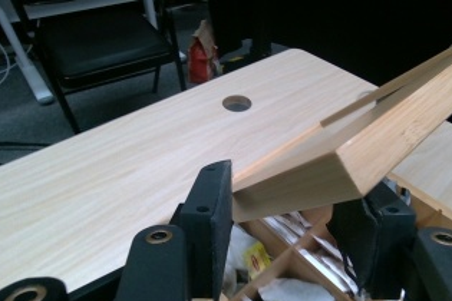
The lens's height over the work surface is 30.4cm.
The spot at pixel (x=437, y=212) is 7.1cm above the work surface.
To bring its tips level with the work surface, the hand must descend 21.8cm.
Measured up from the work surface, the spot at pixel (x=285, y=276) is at 4.4cm.
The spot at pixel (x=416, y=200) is 7.0cm above the work surface.
